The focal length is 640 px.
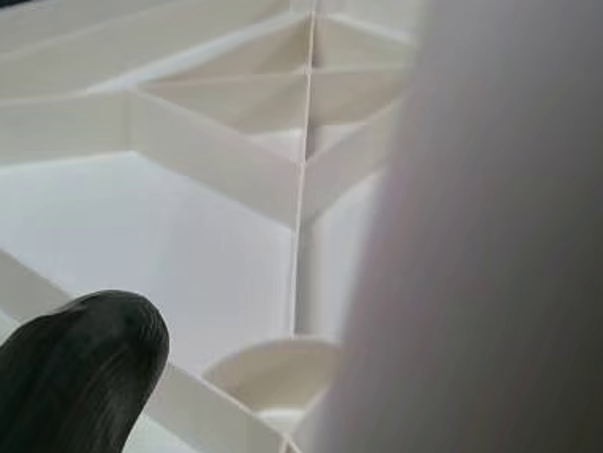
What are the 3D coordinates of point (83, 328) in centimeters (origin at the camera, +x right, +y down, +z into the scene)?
(-2.6, 1.2, 7.6)

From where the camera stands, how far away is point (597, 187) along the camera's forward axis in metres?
0.089

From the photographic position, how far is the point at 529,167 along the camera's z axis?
0.315 ft

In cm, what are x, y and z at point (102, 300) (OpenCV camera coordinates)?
(-2.7, 1.0, 8.6)

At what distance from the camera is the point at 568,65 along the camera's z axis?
0.089m

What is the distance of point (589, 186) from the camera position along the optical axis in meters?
0.090

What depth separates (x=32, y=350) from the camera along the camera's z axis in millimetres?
70

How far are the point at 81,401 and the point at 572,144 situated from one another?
73mm

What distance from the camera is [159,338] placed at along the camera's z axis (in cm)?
9.0

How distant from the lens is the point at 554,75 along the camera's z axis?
9.1cm

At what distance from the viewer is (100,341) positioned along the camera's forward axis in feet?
0.251

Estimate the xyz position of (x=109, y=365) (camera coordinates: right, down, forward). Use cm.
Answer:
(-2.3, 1.7, 7.6)

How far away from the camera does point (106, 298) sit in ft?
0.286
